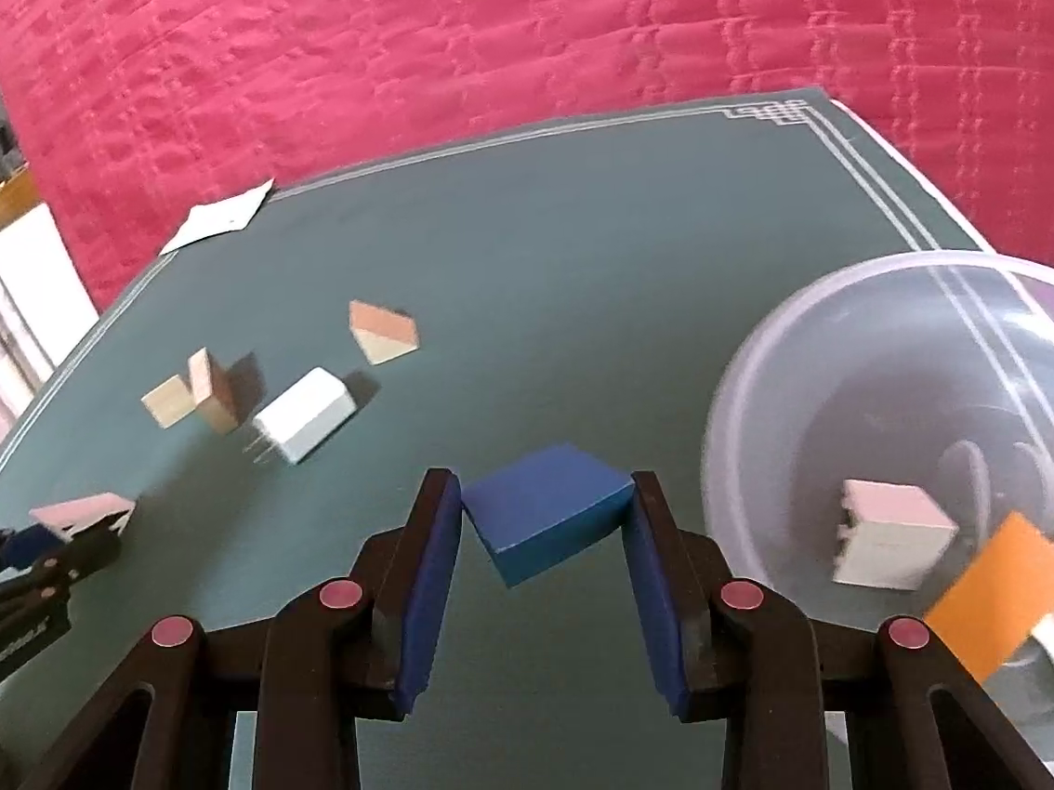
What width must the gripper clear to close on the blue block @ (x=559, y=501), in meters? 0.030
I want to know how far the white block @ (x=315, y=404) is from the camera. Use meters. 0.262
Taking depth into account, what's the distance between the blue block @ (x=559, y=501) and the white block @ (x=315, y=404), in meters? 0.190
